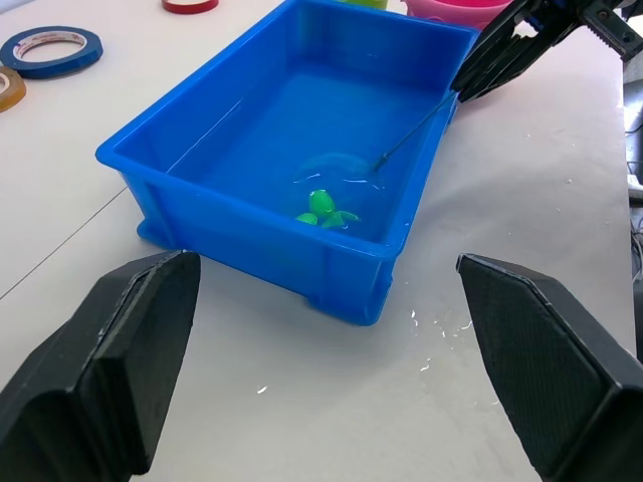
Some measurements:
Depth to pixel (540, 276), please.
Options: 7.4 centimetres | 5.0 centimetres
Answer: 7.4 centimetres
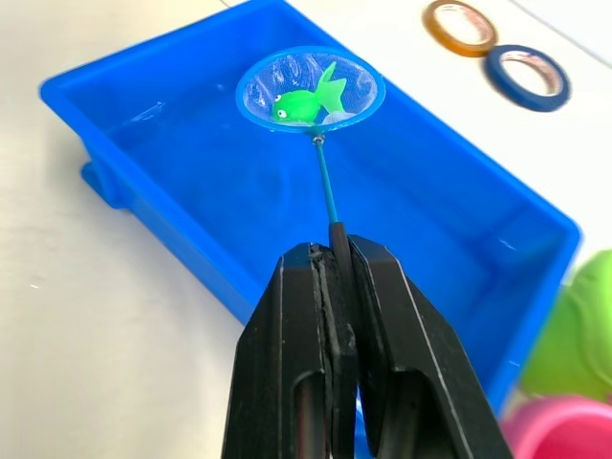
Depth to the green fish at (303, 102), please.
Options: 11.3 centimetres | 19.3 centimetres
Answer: 19.3 centimetres
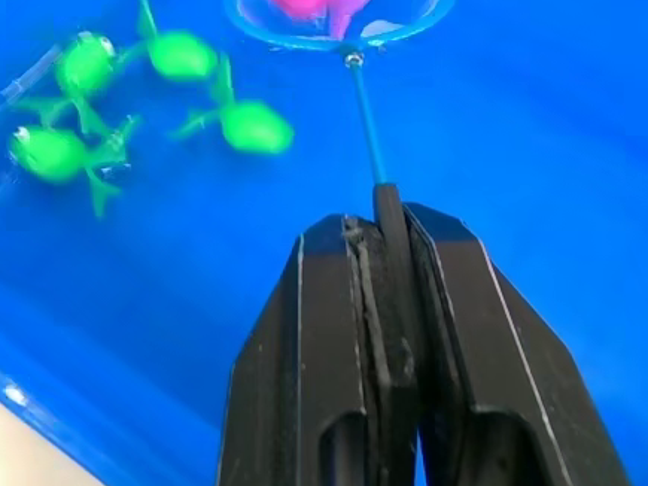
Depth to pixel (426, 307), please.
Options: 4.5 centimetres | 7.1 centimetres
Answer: 7.1 centimetres
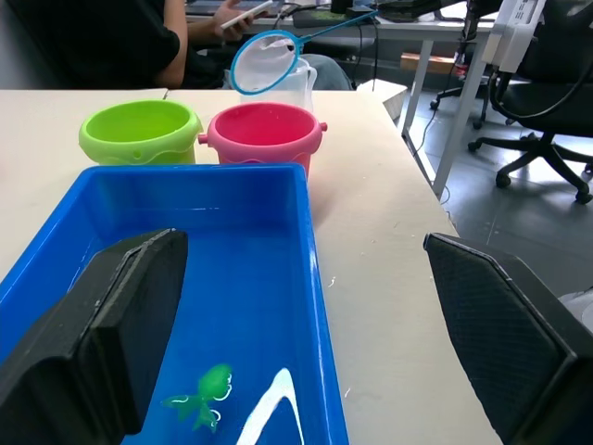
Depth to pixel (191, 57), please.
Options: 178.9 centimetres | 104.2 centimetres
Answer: 104.2 centimetres
